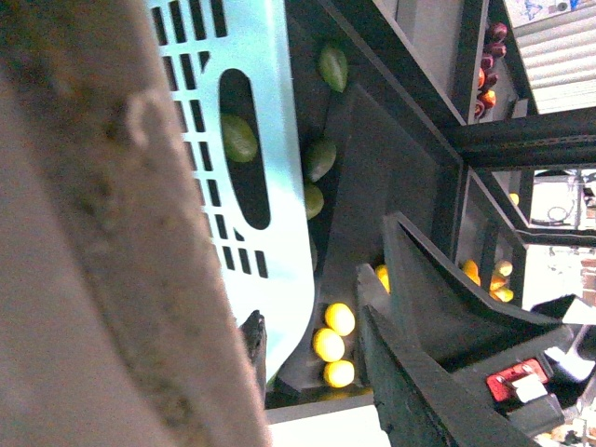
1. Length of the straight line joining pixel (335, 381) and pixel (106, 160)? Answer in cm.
They're about 72.3 cm apart.
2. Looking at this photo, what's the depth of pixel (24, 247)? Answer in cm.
Somewhere near 4.1 cm.
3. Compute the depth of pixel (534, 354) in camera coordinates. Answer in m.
That's 0.141 m.
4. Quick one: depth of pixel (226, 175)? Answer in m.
Approximately 0.223 m.
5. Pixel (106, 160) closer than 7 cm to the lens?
yes
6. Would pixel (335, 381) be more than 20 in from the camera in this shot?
yes
